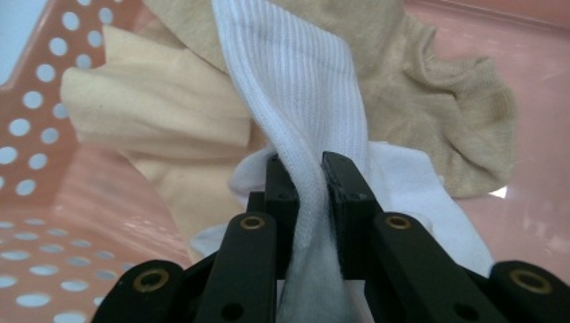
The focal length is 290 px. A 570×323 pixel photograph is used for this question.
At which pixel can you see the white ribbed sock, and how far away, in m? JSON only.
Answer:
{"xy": [296, 94], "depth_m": 0.101}

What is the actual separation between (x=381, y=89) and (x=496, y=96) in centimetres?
5.5

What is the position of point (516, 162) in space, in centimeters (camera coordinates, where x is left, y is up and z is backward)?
(-11.5, 0.0, -14.3)

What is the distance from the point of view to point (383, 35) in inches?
6.00

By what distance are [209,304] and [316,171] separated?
1.96 inches

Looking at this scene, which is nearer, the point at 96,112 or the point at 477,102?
the point at 96,112

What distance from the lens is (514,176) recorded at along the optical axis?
0.468 feet

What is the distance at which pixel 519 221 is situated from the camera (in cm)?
13.9

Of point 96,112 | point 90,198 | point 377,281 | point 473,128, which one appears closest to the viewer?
point 377,281

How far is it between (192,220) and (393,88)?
0.13 m

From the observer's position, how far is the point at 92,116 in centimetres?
12.5

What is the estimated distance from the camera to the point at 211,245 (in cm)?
12.6

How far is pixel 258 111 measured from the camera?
0.292 ft

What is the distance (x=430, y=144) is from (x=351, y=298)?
99 mm

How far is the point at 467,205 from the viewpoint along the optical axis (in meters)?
0.14

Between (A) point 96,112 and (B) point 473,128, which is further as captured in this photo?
(B) point 473,128

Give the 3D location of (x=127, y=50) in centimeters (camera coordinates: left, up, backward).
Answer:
(8.1, 5.7, -15.0)

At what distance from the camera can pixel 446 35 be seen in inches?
6.22
